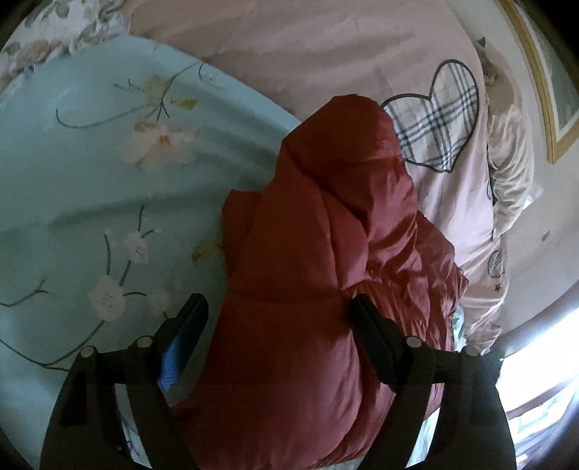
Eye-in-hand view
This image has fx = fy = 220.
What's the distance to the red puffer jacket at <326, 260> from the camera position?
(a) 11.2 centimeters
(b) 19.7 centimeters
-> a
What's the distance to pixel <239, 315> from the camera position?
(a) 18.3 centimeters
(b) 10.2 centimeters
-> b
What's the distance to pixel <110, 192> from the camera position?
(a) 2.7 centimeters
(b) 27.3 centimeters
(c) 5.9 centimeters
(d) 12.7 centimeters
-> d
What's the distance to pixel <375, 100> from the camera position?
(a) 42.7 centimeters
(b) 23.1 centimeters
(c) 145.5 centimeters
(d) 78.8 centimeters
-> b
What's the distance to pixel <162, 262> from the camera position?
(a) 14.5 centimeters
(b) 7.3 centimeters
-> a
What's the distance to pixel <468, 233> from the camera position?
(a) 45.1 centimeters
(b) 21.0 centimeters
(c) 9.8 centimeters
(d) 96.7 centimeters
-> a
